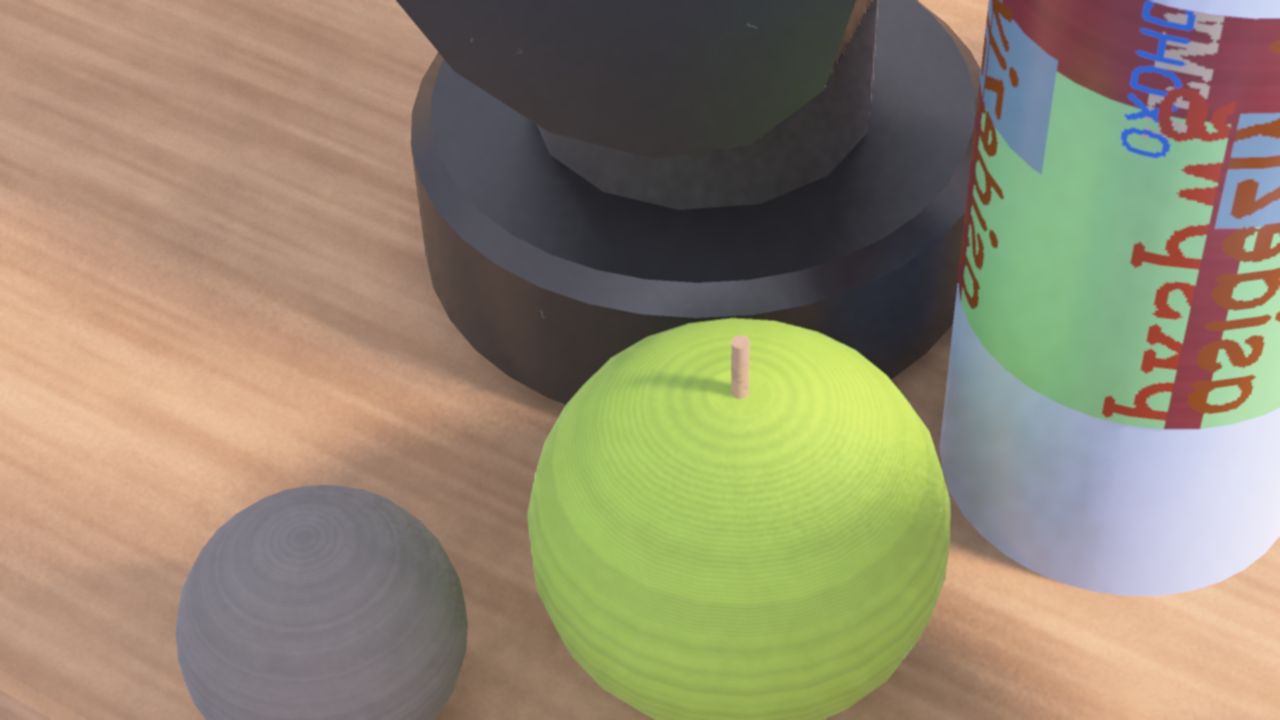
Please report the distance between the lens and the ball @ (322, 612). A rough figure will do. Reply in plain English.
30cm, roughly.

Please report the distance between the lens and the point at (518, 99). A rough figure will do. Reply in plain English.
34cm, roughly.

Please report the distance between the lens and the point at (661, 143). A rough figure will do. Reply in plain English.
33cm, roughly.

